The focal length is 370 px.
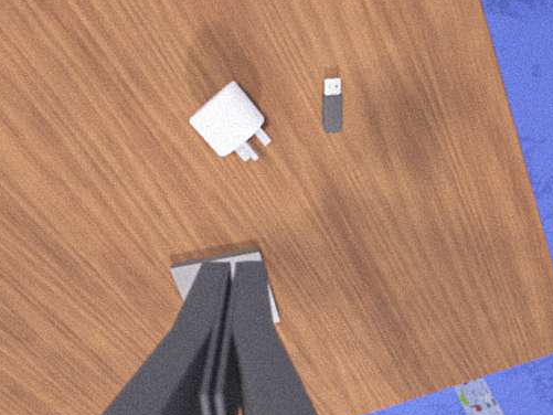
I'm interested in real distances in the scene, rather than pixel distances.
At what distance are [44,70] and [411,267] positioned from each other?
370mm

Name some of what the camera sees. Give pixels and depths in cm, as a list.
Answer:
- plug [231,123]: 27.2 cm
- USB stick [332,106]: 29.7 cm

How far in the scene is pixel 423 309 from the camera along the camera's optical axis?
403mm

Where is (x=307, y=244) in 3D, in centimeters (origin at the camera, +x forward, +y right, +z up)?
(36.6, 3.0, -3.6)

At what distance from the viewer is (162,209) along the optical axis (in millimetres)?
349

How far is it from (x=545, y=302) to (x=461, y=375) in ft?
0.427

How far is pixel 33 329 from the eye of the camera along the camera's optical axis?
1.379 feet

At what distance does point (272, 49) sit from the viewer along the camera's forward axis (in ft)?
0.935

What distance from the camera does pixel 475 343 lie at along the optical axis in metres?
0.426

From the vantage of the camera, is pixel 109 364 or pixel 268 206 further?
pixel 109 364

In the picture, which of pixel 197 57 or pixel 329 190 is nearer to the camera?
pixel 197 57

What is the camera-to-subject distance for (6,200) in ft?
1.134

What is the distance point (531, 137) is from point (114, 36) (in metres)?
1.385

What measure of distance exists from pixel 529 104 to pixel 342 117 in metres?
1.204

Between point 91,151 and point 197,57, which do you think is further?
point 91,151

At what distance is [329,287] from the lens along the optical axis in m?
0.390

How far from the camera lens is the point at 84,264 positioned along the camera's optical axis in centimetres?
37.9

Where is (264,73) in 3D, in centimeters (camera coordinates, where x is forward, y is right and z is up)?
(29.3, -1.0, 10.5)
